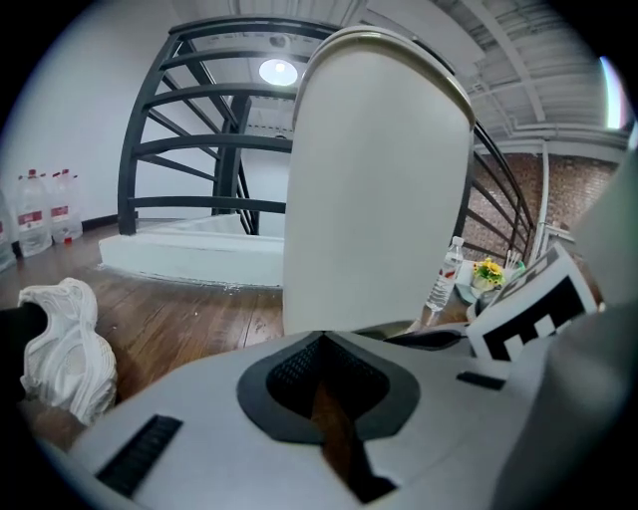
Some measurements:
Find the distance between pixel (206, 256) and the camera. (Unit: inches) 13.3
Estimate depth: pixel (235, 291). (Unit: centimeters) 34.7
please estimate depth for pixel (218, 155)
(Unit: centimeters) 92.7
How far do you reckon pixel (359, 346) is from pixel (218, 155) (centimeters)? 145.4
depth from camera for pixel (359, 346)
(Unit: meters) 0.084
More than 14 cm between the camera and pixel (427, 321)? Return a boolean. True
